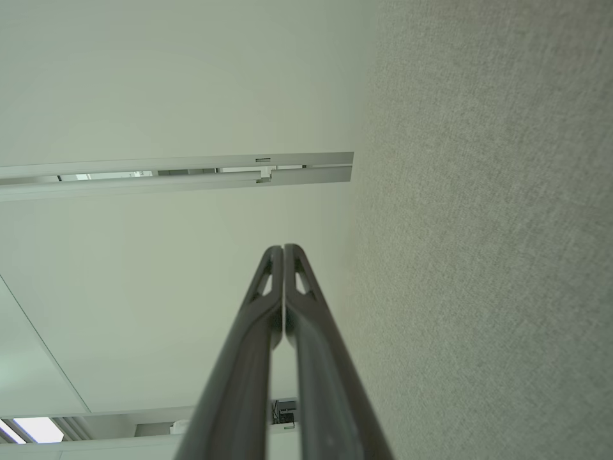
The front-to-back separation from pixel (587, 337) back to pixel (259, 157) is 23.6 in.
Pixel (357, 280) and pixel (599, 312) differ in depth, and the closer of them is pixel (599, 312).
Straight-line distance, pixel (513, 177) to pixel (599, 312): 2.7 in.
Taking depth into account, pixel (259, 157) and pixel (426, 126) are 21.5 in apart.
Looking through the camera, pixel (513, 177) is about 6.7 in away.
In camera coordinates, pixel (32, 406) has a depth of 43.8 in.
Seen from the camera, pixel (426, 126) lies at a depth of 9.4 in.
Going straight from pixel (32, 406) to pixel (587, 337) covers 66.0 in.
